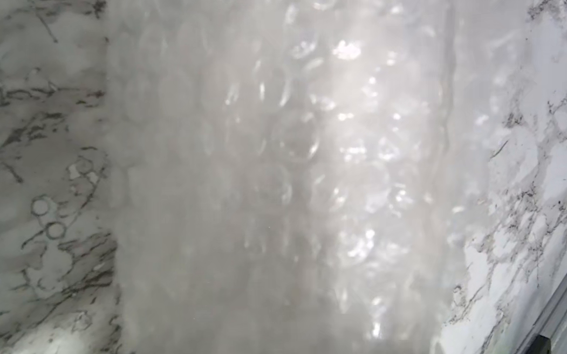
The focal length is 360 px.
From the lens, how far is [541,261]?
0.397m

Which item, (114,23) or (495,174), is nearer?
(114,23)

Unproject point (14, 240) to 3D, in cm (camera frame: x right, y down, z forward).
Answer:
(-7.5, 1.6, 9.6)

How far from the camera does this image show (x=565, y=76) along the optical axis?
38.3cm

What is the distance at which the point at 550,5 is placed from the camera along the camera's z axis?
1.101 feet

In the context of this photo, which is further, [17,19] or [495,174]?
[495,174]

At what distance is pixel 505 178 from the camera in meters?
0.312

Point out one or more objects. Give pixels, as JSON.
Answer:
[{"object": "rolled bubble wrap", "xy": [279, 120]}]

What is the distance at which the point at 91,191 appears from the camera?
10.7cm

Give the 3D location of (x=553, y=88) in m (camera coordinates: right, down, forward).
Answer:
(0.255, -0.080, 0.364)

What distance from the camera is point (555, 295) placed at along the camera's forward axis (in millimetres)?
439

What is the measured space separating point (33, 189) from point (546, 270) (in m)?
0.475

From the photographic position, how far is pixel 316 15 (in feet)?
0.203

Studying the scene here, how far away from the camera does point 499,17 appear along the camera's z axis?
27.3cm

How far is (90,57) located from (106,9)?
0.014 meters

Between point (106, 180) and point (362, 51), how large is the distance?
0.279 feet

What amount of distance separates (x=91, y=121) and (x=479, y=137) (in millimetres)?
261

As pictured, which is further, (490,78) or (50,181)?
(490,78)
